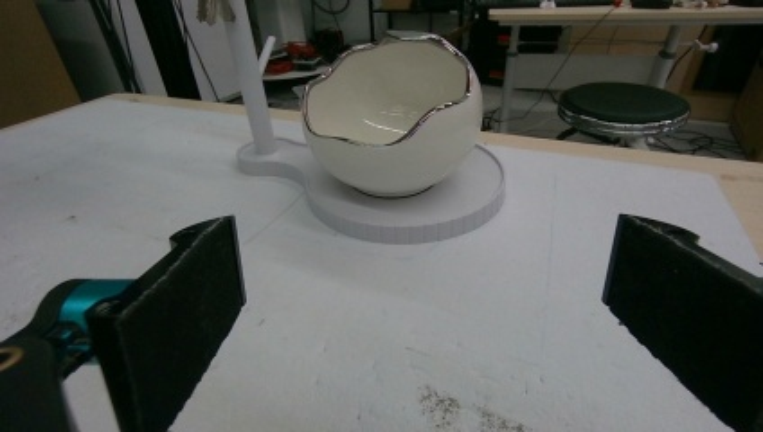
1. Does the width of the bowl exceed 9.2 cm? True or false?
true
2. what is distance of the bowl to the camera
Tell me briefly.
32.5 cm, roughly.
